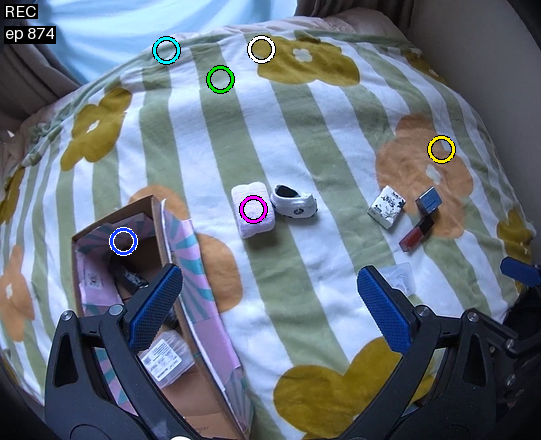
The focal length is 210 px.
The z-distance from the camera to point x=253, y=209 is 28 centimetres.
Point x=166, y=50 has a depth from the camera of 40 centimetres.
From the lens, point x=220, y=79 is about 39 centimetres away.
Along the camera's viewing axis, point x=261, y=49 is 41 centimetres out.
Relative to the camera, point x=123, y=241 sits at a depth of 26 centimetres.
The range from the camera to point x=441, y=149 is 34 centimetres.
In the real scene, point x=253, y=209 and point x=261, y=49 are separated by 42 centimetres, point to point.
